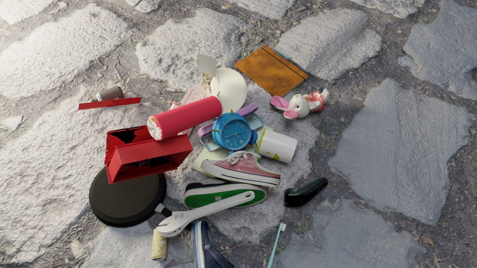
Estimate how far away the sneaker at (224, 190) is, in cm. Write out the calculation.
Opposite edges: (184, 193), (266, 192)
Physical span parallel to the image plane ≈ 23.6 cm
Span in pixels = √((266 - 184)² + (193 - 192)²) = 82 px
Focal length ≈ 340 px
Depth = focal length · physical span / span in pixels = 340 · 23.6 / 82 = 97.9 cm
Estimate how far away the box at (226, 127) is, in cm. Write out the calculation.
Opposite edges: (201, 143), (262, 120)
Physical span parallel to the image plane ≈ 20.9 cm
Span in pixels = √((262 - 201)² + (143 - 120)²) = 65 px
Depth = focal length · physical span / span in pixels = 340 · 20.9 / 65 = 109.3 cm
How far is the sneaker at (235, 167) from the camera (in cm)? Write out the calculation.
Opposite edges: (200, 164), (280, 175)
Physical span parallel to the image plane ≈ 23.2 cm
Span in pixels = √((280 - 200)² + (175 - 164)²) = 81 px
Depth = focal length · physical span / span in pixels = 340 · 23.2 / 81 = 97.4 cm
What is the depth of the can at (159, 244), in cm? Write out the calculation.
Opposite edges: (156, 228), (154, 260)
Physical span parallel to the image plane ≈ 8.6 cm
Span in pixels = √((156 - 154)² + (260 - 228)²) = 32 px
Depth = focal length · physical span / span in pixels = 340 · 8.6 / 32 = 91.4 cm
